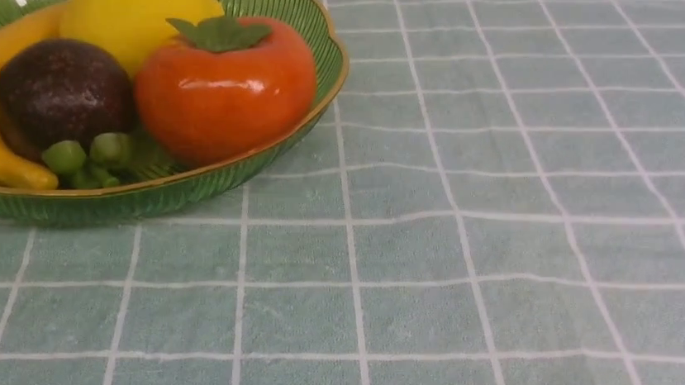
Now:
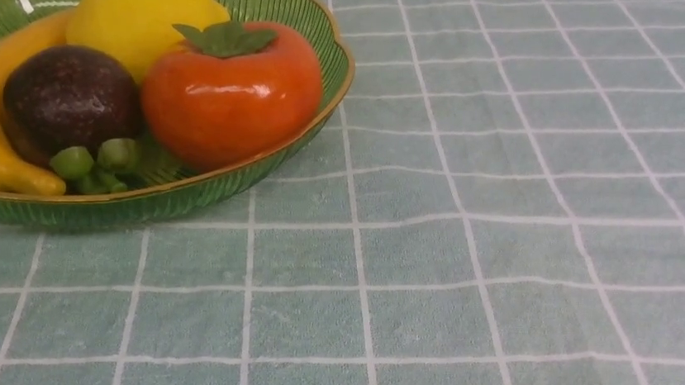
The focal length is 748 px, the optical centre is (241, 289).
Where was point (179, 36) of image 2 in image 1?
[173, 31]
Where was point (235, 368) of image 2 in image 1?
[227, 364]
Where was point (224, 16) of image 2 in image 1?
[218, 11]
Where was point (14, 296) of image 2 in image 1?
[5, 290]
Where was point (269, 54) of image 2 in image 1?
[263, 49]
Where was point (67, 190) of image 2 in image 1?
[59, 184]
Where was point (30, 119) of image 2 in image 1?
[22, 112]
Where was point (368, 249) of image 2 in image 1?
[362, 246]
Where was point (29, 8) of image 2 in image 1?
[22, 1]
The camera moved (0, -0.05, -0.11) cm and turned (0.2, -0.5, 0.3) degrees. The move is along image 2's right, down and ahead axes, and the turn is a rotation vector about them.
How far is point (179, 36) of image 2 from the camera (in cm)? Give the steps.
Match in image 1: (173, 31)
Lens distortion: small
With the camera's turn undone = (173, 31) rotated by (-0.2, 0.5, -0.3) degrees = (178, 34)
Shift in y = 34 - 36 = -2 px, too small to triangulate
Depth: about 37.9 cm
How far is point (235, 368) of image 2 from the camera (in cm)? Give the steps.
Match in image 1: (227, 364)
Lens distortion: small
With the camera's turn undone = (227, 364) rotated by (-0.2, 0.5, -0.3) degrees = (234, 367)
Shift in x = 234 - 235 = -1 px, too small to triangulate
Depth: about 28.2 cm
